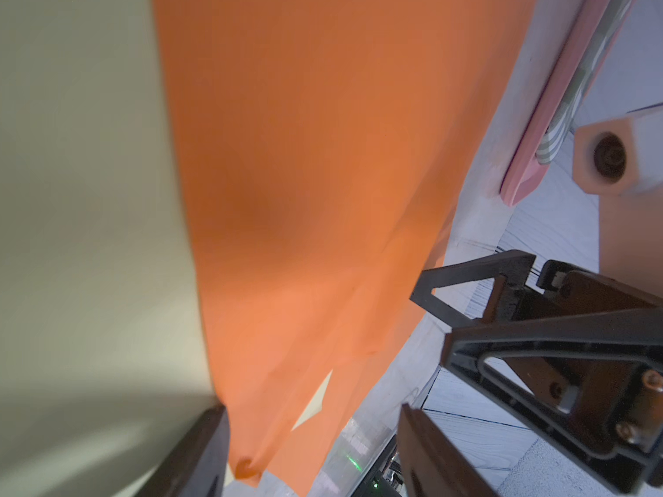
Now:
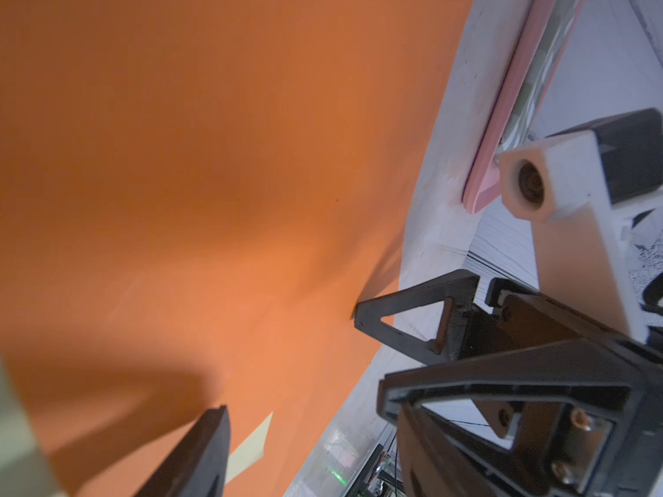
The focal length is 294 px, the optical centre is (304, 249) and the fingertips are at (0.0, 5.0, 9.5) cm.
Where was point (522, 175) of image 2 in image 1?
[598, 149]
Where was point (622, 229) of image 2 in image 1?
out of view
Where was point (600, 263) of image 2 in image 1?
out of view
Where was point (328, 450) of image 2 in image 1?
[348, 440]
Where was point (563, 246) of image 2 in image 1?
[637, 223]
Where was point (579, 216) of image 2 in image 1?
[661, 190]
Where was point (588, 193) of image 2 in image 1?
out of view
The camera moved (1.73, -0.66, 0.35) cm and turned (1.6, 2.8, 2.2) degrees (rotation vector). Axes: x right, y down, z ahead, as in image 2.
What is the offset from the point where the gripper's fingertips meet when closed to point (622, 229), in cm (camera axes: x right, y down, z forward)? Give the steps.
Match in image 1: out of view, so can't triangulate
Depth: about 10.7 cm
Right of the camera = (x - centre x) * depth / focal length = (622 - 304) * 10.7 / 294 = 11.6 cm
Down from the camera = (y - centre y) * depth / focal length = (229 - 249) * 10.7 / 294 = -0.7 cm
From the fingertips = (right, down, depth) - fingertips = (11.6, -0.7, 10.7) - (0.0, 5.0, 9.5) = (11.6, -5.7, 1.2) cm
Would the fingertips close on that exact spot? no
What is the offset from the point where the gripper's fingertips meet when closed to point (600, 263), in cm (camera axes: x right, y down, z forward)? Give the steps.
Match in image 1: out of view, so can't triangulate
Depth: about 11.3 cm
Right of the camera = (x - centre x) * depth / focal length = (600 - 304) * 11.3 / 294 = 11.4 cm
Down from the camera = (y - centre y) * depth / focal length = (263 - 249) * 11.3 / 294 = 0.5 cm
From the fingertips = (right, down, depth) - fingertips = (11.4, 0.5, 11.3) - (0.0, 5.0, 9.5) = (11.4, -4.5, 1.8) cm
Would the fingertips close on that exact spot? no
